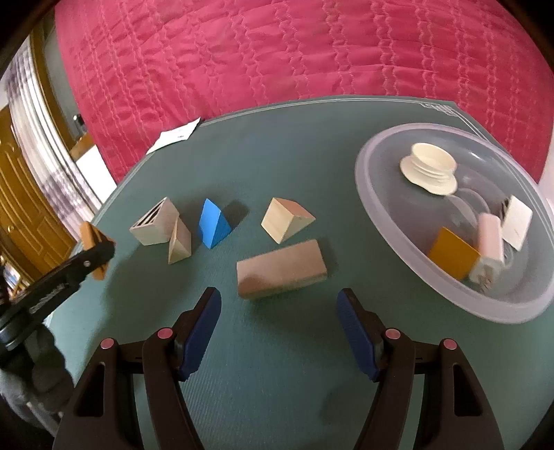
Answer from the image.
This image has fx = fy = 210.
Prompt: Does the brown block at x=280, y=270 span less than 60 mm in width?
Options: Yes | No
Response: Yes

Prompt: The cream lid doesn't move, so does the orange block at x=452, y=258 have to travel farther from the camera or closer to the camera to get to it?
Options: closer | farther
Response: farther

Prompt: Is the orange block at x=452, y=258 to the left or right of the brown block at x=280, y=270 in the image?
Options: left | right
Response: right

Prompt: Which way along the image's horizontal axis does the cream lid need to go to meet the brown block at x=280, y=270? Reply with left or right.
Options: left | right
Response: left

